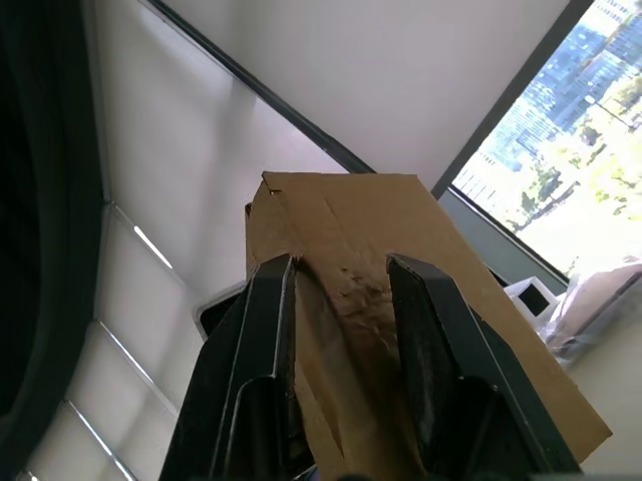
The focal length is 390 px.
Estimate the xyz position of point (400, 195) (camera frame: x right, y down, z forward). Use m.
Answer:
(0.030, -0.016, 0.146)

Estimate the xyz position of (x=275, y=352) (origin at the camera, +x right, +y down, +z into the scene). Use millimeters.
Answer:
(-8, 19, 66)

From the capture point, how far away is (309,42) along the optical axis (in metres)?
0.81

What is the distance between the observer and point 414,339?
78 millimetres

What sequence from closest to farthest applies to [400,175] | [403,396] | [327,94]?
1. [403,396]
2. [400,175]
3. [327,94]

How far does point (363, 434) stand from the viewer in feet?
0.28

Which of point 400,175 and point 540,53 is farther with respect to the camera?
point 540,53

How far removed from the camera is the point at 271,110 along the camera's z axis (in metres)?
0.96

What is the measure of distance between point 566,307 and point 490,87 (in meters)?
0.41

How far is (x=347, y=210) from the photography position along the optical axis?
0.411ft

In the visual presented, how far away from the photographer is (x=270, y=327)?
0.07m

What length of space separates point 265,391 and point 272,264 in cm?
3.2

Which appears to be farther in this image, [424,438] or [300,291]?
[300,291]

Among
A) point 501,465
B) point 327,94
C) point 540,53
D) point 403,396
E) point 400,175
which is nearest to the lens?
point 501,465

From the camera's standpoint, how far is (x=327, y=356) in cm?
9.9

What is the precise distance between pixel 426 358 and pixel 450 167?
0.76m

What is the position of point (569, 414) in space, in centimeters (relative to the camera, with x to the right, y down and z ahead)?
(6.6, 4.7, 10.2)

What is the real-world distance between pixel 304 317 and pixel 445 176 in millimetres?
746

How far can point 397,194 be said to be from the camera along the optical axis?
146 mm

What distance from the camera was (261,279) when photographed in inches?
3.19

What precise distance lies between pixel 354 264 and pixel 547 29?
0.67 metres

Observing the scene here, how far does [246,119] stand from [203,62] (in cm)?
19.0

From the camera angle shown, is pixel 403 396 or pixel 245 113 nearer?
pixel 403 396
